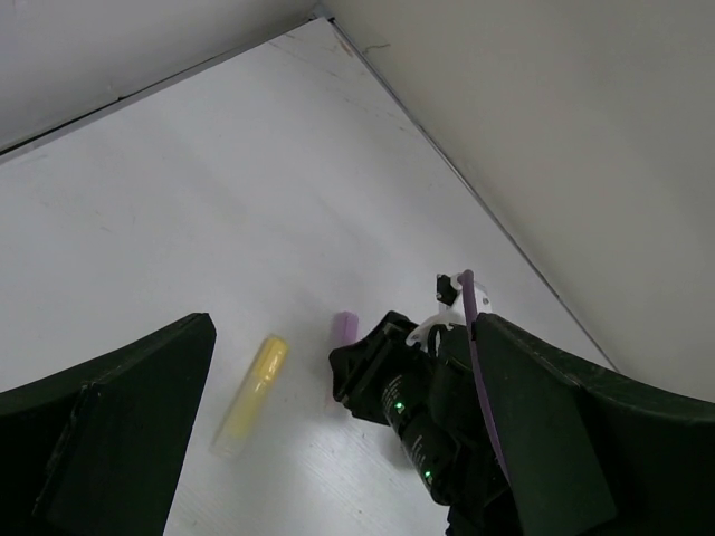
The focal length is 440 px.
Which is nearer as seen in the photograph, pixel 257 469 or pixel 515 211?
pixel 257 469

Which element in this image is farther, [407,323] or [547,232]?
[547,232]

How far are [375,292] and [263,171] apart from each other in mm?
195

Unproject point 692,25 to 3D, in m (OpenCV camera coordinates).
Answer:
(0.353, -0.265, 0.462)

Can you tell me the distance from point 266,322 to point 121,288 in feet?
0.45

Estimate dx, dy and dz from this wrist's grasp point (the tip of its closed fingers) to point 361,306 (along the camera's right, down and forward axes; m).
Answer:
(0.007, 0.022, 0.370)

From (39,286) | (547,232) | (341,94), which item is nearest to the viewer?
(39,286)

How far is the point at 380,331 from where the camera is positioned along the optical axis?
380 millimetres

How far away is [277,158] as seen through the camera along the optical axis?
1.709ft

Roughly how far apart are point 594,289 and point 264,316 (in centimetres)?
56.3

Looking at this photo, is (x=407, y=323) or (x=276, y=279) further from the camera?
(x=276, y=279)

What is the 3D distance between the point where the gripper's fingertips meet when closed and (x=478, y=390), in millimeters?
152

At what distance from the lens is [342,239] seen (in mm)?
535

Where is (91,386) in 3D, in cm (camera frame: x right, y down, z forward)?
(-5.2, 2.2, 8.4)

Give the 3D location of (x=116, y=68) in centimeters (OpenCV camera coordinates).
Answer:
(-25.1, -21.2, 44.5)

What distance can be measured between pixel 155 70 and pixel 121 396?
499 mm

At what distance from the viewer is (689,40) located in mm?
470

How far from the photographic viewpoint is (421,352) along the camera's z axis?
1.205ft

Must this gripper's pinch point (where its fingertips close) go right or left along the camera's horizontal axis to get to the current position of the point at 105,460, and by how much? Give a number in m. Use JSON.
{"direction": "left", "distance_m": 0.046}

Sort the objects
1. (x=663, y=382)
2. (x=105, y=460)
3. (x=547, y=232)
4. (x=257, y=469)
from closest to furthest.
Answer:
(x=105, y=460) → (x=257, y=469) → (x=547, y=232) → (x=663, y=382)

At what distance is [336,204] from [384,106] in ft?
0.69

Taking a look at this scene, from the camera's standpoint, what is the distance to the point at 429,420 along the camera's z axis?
0.32 m

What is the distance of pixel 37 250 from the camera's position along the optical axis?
360 millimetres

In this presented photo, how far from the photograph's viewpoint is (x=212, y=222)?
451mm

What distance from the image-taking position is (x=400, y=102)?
689 mm

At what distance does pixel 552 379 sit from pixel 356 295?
0.43 metres

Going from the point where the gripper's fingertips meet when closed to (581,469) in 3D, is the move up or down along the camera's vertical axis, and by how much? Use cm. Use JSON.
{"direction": "down", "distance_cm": 2.0}
